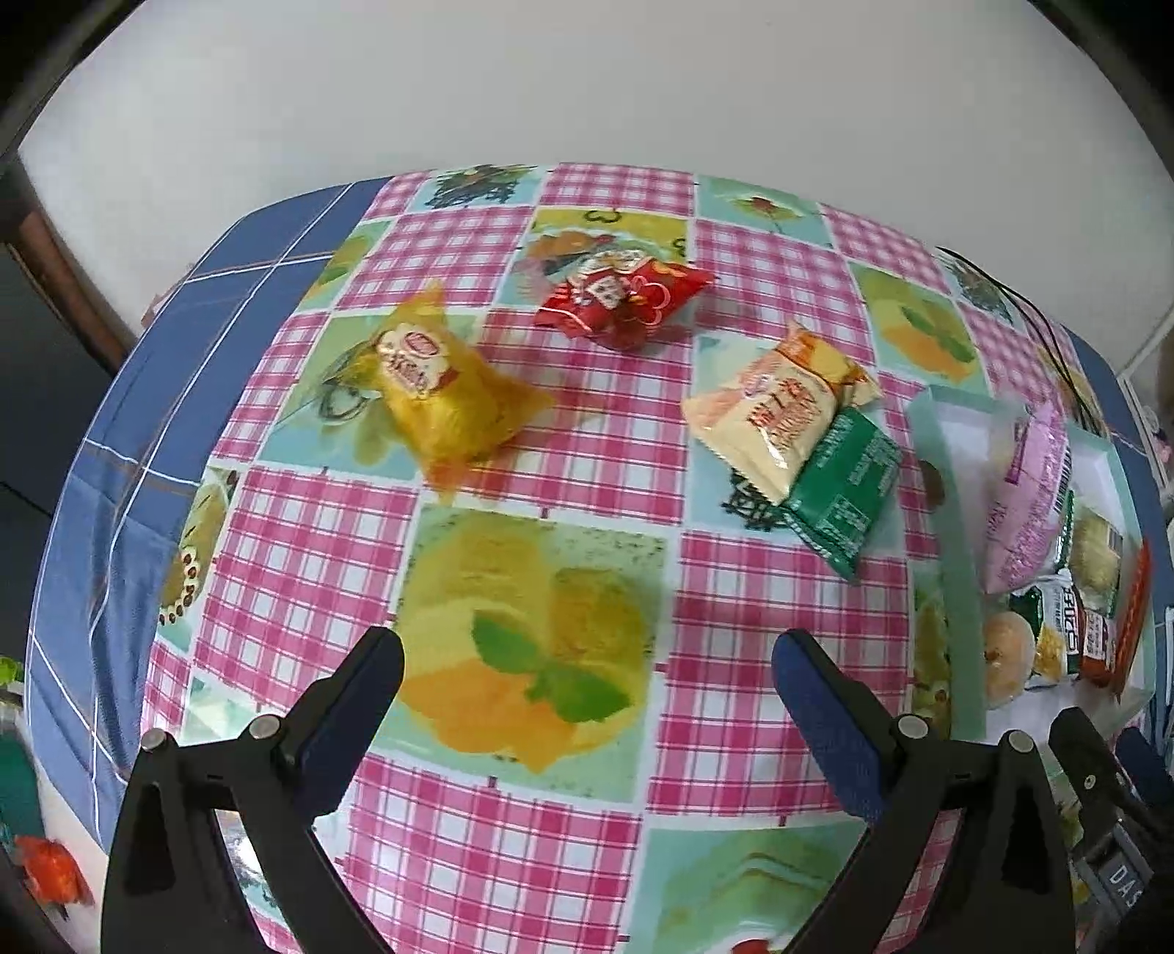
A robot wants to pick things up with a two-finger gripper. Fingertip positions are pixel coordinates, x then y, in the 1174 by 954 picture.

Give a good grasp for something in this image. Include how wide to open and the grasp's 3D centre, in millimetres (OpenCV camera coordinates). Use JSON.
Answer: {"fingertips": [[376, 434], [481, 350]], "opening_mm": 68, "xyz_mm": [-76, -56, 206]}

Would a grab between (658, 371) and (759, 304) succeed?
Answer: No

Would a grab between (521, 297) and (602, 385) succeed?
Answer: No

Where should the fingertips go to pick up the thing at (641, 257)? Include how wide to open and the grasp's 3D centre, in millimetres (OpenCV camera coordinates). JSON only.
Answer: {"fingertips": [[572, 363], [701, 300]], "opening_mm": 89, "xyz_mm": [31, -92, 223]}

